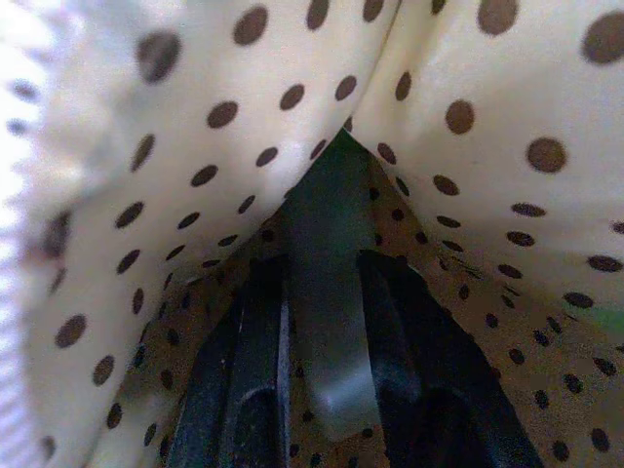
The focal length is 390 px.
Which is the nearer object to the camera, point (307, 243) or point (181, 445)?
point (181, 445)

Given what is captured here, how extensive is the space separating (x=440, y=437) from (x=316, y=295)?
4.4 centimetres

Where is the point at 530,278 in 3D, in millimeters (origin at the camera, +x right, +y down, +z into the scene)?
(47, 9, 79)

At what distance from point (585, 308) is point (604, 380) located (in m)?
0.02

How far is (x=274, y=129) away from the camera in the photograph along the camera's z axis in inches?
2.43

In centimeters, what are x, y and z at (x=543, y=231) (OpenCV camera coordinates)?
(4.1, 0.0, 6.6)

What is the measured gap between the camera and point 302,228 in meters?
0.10

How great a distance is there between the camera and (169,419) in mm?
84

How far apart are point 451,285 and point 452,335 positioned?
4.4cm

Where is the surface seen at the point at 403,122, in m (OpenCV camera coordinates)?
(0.017, -0.020, 0.067)

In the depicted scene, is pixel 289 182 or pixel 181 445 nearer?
pixel 181 445

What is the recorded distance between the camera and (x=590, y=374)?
0.09 m

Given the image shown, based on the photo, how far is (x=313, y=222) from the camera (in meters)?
0.10

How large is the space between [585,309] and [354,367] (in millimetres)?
51

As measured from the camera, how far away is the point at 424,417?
0.198ft

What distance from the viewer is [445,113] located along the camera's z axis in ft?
0.20

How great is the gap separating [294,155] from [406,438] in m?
0.05

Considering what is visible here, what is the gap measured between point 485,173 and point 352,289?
43mm

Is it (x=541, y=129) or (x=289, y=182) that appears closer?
(x=541, y=129)

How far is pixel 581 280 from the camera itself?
0.231 ft

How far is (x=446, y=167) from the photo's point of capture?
0.220 feet
